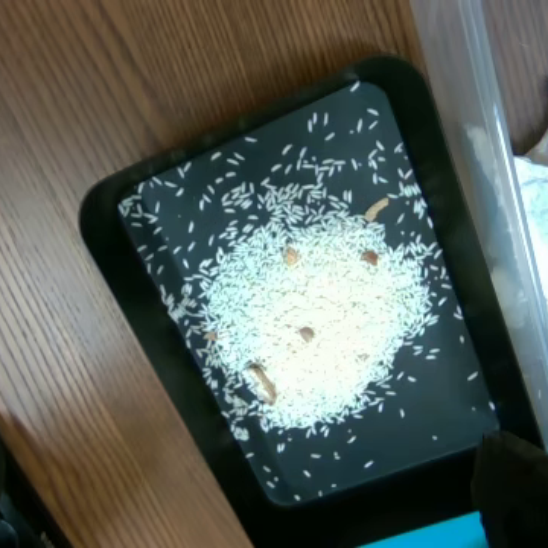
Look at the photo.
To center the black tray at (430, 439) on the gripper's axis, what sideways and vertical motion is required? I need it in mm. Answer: 128 millimetres to the right and 174 millimetres down
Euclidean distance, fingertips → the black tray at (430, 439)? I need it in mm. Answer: 281 millimetres
